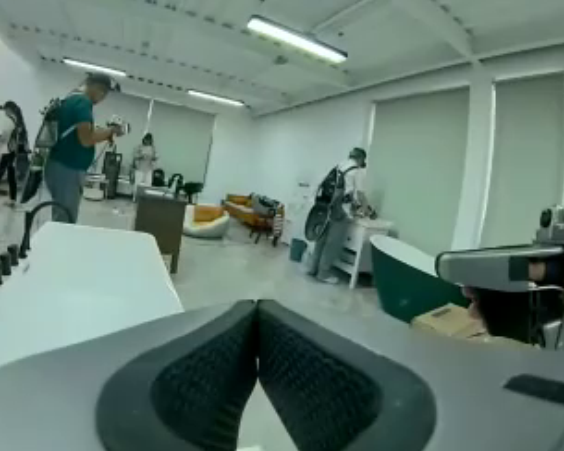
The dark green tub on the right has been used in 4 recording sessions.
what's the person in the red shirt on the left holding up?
The shirt on the person at the left is teal green, not red, and they're holding up a pale handheld device.
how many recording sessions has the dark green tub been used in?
The dark green tub has been used in 4 recording sessions.
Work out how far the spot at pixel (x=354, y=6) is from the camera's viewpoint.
Approx. 194 cm
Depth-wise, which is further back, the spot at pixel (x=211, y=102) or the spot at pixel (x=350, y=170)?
The spot at pixel (x=211, y=102)
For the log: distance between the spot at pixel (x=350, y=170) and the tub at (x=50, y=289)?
Approx. 321 cm
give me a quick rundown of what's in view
A bright white room with several people wearing backpack-style gear, some of them working with handheld devices or at furniture. There's a dark green tub on the right, a white surface at the left and orange seating toward the back. The dark textured gripper fingers are in the foreground.
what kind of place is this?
a large white indoor room
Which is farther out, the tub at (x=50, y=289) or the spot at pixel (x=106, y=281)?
The spot at pixel (x=106, y=281)
